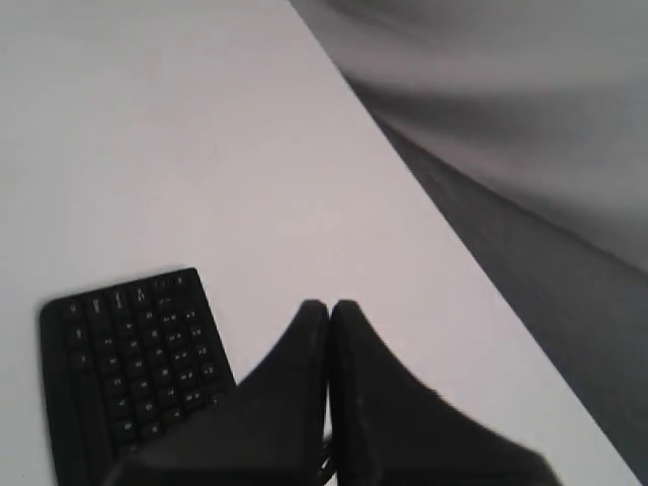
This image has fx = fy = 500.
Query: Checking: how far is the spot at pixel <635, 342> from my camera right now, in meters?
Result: 0.734 m.
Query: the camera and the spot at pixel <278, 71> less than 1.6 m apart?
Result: Yes.
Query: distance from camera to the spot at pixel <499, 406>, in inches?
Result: 21.7 in.
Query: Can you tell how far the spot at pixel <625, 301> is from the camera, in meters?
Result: 0.739 m.
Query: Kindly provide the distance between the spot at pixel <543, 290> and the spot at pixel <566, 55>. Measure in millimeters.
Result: 383 mm.
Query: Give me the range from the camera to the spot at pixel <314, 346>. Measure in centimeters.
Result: 9.1 cm.
